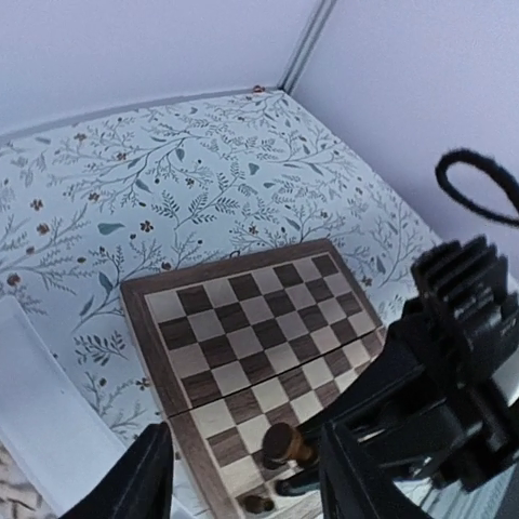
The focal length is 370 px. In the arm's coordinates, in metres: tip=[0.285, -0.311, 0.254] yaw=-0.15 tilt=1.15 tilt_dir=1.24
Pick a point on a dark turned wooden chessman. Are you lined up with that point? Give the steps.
Dark turned wooden chessman: pixel (283, 442)
Going straight down, the gripper lands at: (146, 478)
Gap right in the image ≈ 0.035 m
Gap up in the image ≈ 0.008 m
Image right, in the arm's axes = (cos(yaw), sin(yaw)) = (cos(-0.15), sin(-0.15)) = (0.989, -0.149)
Image up, in the arm's axes = (-sin(yaw), cos(yaw)) = (0.149, 0.989)
Move = gap right · image right + gap up · image up = 0.035 · (0.989, -0.149) + 0.008 · (0.149, 0.989) = (0.036, 0.003) m
New position = tip + move = (0.285, -0.311) + (0.036, 0.003) = (0.321, -0.308) m
Length of the move = √(0.036² + 0.003²) = 0.036 m
Lined up (within 0.02 m)? 0.036 ≥ 0.02, so no
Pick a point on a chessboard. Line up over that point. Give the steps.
Chessboard: pixel (252, 341)
Going straight down, the gripper lands at: (146, 478)
Gap right in the image ≈ 0.090 m
Gap up in the image ≈ 0.143 m
Image right, in the arm's axes = (cos(yaw), sin(yaw)) = (cos(-0.15), sin(-0.15)) = (0.989, -0.149)
Image up, in the arm's axes = (-sin(yaw), cos(yaw)) = (0.149, 0.989)
Move = gap right · image right + gap up · image up = 0.090 · (0.989, -0.149) + 0.143 · (0.149, 0.989) = (0.110, 0.128) m
New position = tip + move = (0.285, -0.311) + (0.110, 0.128) = (0.395, -0.183) m
Length of the move = √(0.110² + 0.128²) = 0.169 m
Lined up to begin with (within 0.02 m)? 0.169 ≥ 0.02, so no
